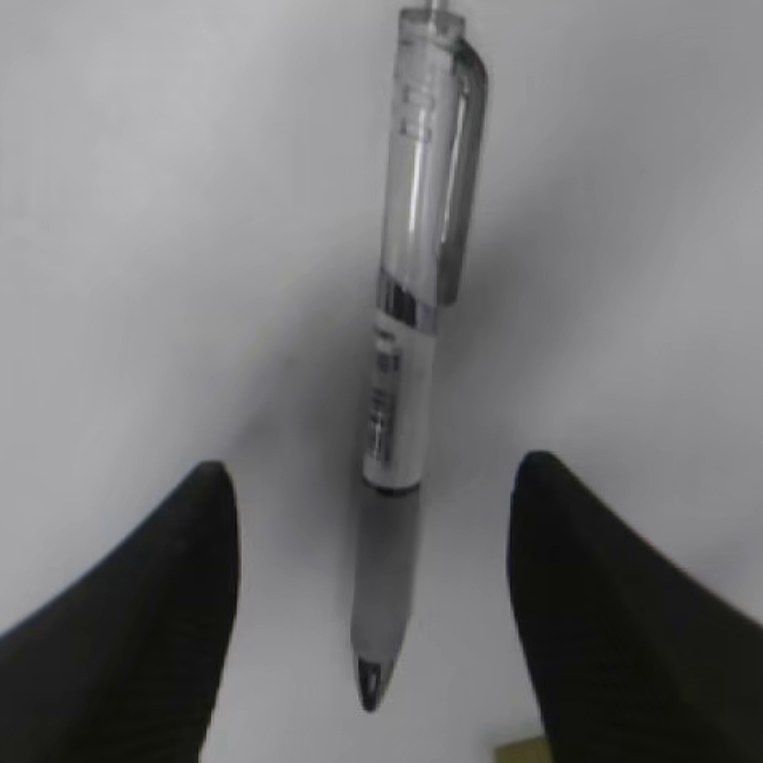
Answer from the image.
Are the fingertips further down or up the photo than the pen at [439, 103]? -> down
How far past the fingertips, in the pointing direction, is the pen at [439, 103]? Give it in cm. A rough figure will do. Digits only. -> 3
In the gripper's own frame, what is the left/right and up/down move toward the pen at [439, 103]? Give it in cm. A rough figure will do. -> right by 1 and up by 6
